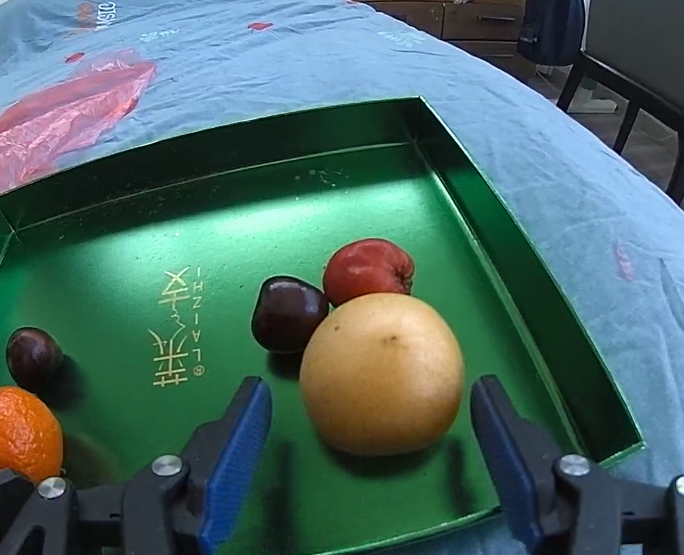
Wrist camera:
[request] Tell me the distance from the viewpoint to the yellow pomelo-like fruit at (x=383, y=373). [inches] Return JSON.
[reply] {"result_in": 4.4}
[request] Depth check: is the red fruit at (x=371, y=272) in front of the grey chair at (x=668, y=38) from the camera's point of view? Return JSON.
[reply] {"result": true}
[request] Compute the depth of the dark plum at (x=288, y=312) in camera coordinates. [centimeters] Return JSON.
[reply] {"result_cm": 14.7}
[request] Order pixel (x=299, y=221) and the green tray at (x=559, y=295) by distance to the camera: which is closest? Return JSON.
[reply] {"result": "green tray at (x=559, y=295)"}
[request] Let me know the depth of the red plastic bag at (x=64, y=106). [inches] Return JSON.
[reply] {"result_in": 14.2}
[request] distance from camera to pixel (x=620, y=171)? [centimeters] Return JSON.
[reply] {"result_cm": 24.4}
